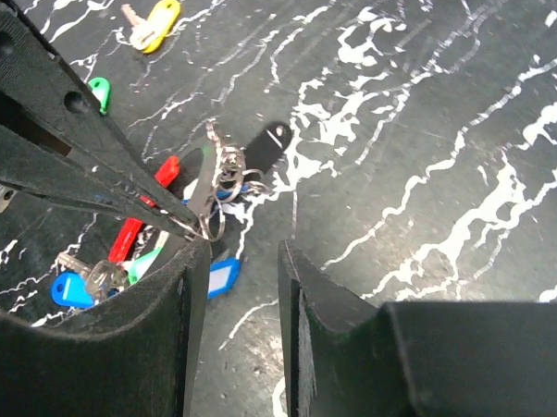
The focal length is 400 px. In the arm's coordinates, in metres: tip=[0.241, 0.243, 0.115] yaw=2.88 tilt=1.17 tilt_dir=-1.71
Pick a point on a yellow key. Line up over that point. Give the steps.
Yellow key: pixel (156, 20)
Spot straight below the gripper: (291, 272)
Gap right in the picture: about -0.098 m
Gap up in the picture: about 0.194 m
Picture right, in the arm's axes = (cos(yaw), sin(yaw)) = (cos(2.88), sin(2.88)) = (-0.966, 0.259)
Picture up, in the arm's axes = (-sin(yaw), cos(yaw)) = (-0.259, -0.966)
Move = gap right * picture right + gap up * picture up = -0.098 * (-0.966, 0.259) + 0.194 * (-0.259, -0.966) = (0.044, -0.213) m
Goal = tip + move = (0.241, 0.243) + (0.044, -0.213) = (0.285, 0.030) m
Length of the move = sqrt(0.044^2 + (-0.213)^2) = 0.217 m
Already lined up (within 0.02 m)? 0.217 >= 0.02, so no
